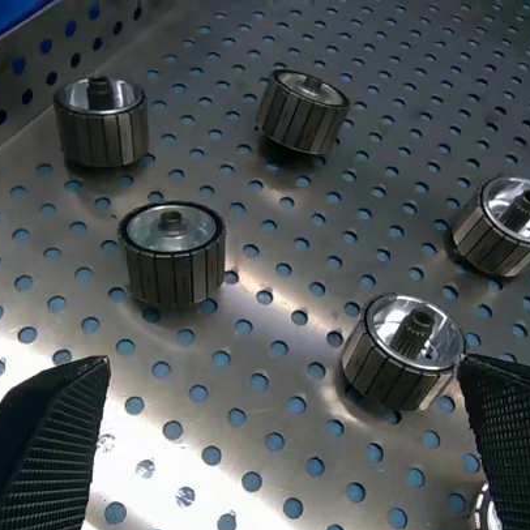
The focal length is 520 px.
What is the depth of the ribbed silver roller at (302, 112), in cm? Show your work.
Actual size ≈ 3.7 cm
Opposite edges: (264, 95), (338, 129)
Size in pixels = √((338 − 264)² + (129 − 95)²) = 81 px
Depth = focal length × actual size / size in pixels = 520 × 3.7 / 81 = 23.8 cm
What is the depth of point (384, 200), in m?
0.247
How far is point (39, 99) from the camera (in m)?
0.234
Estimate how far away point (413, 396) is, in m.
0.174
